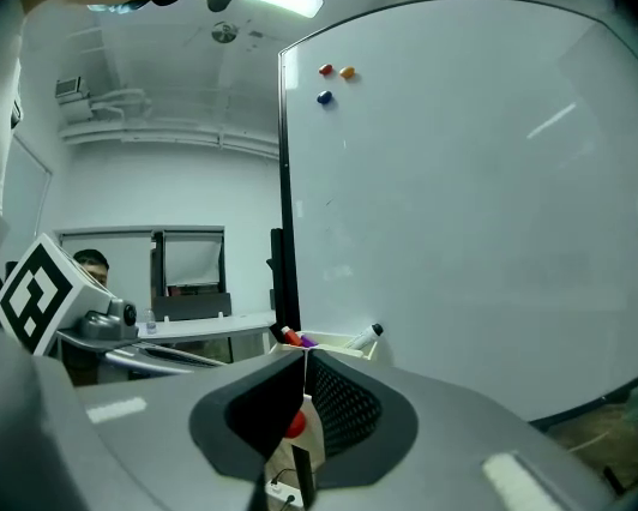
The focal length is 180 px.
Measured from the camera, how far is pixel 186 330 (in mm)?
1164

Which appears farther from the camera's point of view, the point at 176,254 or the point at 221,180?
the point at 221,180

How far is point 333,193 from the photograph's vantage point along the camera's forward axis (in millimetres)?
256

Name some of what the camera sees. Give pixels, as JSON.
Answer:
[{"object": "box", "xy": [338, 348]}]

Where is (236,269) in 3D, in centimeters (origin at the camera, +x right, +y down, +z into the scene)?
(-94.6, 15.5, 196.4)

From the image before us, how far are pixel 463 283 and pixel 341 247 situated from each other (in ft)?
0.508

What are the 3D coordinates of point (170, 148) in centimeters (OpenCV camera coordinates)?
(-177.8, -133.4, 163.7)

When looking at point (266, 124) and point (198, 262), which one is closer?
point (198, 262)

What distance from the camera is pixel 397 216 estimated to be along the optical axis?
211 mm

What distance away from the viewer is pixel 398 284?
0.204 metres

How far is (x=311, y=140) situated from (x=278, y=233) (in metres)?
0.170

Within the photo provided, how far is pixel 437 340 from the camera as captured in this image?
0.578 ft

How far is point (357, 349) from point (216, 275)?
2.254 meters

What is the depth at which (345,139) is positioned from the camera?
0.830 ft

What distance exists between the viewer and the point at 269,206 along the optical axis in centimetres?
225.6

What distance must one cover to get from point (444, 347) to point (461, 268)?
9.1cm

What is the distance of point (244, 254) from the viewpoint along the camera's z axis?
79.81 inches

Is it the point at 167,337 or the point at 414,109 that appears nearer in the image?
the point at 414,109
